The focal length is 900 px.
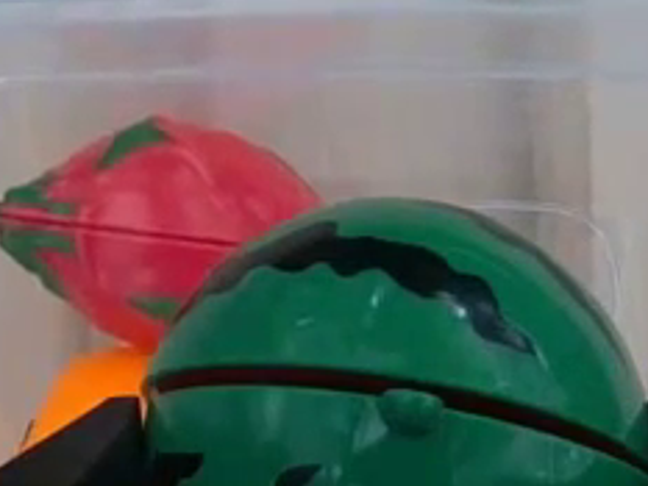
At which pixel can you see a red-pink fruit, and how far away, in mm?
(143, 218), 169 mm

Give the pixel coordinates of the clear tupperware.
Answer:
(365,1)

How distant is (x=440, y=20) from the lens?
0.146m

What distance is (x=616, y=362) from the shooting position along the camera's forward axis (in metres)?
0.092

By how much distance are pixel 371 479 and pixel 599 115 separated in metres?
0.164

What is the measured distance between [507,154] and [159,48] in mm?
91

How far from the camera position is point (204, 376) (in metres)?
0.090

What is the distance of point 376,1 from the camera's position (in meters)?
0.145

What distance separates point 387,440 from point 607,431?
22 millimetres

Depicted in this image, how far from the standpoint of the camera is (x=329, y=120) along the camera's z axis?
0.227 metres

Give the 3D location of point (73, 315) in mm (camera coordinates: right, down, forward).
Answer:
(-62, 18, 224)

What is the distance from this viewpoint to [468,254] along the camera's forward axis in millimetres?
92

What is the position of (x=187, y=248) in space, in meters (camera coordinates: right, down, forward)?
(-0.026, 0.001, 0.171)

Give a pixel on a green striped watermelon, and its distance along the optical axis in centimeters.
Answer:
[396,465], 8.1 centimeters

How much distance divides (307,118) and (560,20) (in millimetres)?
92

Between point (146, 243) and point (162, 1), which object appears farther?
point (146, 243)

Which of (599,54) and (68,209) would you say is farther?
(599,54)

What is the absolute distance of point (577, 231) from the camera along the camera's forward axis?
22.0 centimetres

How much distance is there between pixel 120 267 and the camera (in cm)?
17.0

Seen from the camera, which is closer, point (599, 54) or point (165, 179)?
point (165, 179)
